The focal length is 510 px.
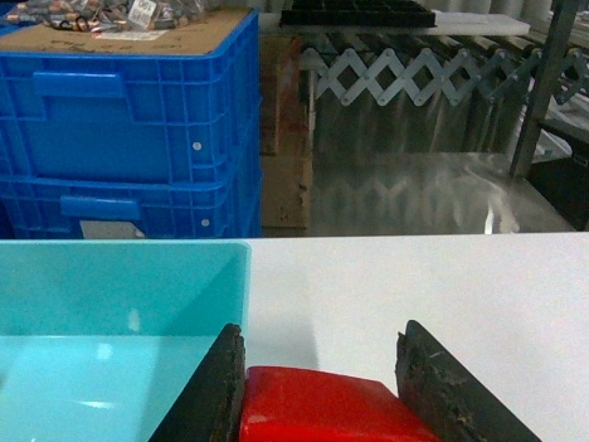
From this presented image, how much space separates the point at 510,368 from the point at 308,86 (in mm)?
1118

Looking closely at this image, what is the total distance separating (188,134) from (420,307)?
1.093 feet

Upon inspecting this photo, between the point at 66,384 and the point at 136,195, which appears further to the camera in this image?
the point at 136,195

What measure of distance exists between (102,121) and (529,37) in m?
1.463

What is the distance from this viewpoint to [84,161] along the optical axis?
0.635m

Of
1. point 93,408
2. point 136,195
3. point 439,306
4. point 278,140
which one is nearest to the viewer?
point 93,408

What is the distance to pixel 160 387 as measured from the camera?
0.409 metres

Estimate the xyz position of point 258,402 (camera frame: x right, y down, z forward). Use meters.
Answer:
(-0.006, 0.029, 0.080)

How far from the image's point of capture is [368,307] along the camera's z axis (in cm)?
51.8

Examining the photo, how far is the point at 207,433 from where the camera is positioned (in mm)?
68

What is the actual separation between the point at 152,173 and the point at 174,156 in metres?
0.038

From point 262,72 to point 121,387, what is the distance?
0.721 m

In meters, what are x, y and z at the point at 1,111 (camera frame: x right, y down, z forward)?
(-0.359, -0.134, 0.607)

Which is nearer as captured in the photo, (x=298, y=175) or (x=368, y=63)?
(x=298, y=175)

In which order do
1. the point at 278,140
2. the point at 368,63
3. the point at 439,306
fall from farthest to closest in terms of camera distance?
the point at 368,63 → the point at 278,140 → the point at 439,306

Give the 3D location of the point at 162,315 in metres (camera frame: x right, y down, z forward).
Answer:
(-0.119, 0.085, 0.448)

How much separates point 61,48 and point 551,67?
1.134 m

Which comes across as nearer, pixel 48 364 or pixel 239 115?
pixel 48 364

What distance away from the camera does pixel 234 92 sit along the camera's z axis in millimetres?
701

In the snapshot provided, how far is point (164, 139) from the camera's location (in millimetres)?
614

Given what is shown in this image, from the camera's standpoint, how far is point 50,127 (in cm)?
61.4

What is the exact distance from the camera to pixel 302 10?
1615 mm

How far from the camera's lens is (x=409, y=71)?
4.936ft
